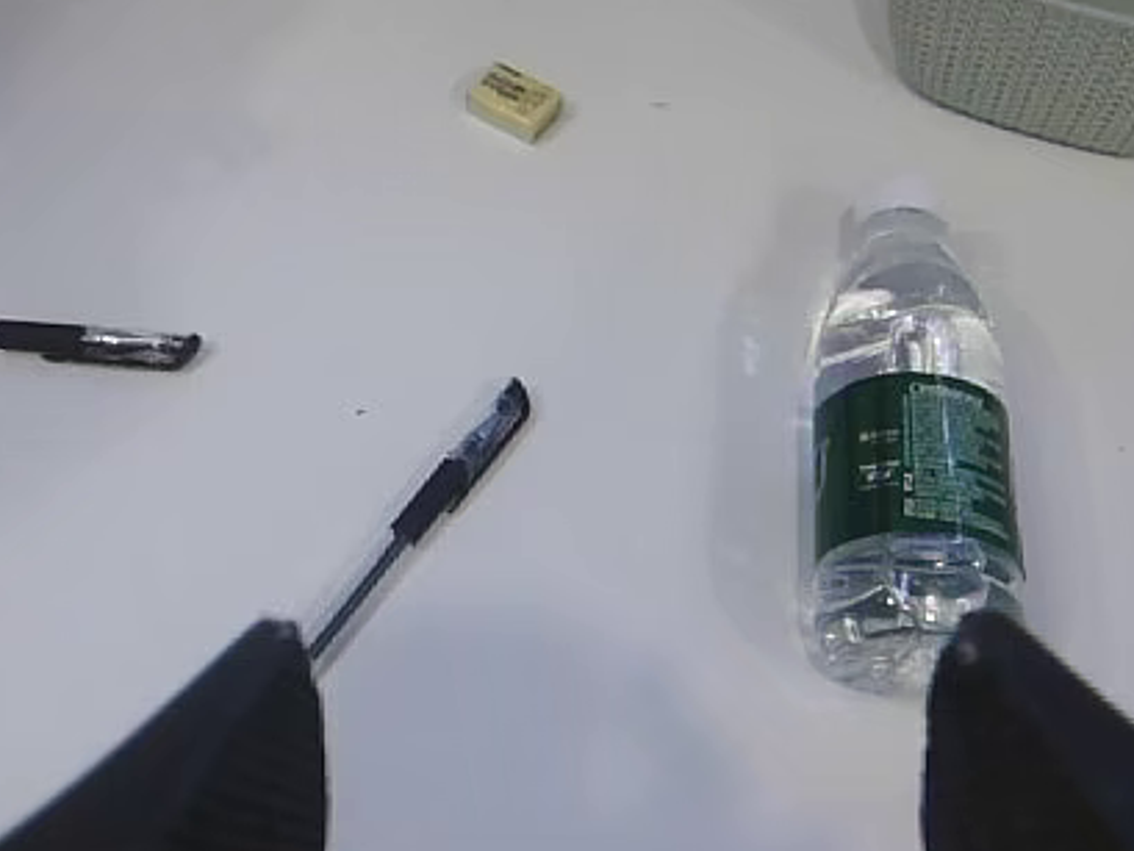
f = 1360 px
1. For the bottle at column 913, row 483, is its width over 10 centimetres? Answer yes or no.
No
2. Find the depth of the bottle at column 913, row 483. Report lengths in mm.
Looks like 387 millimetres.
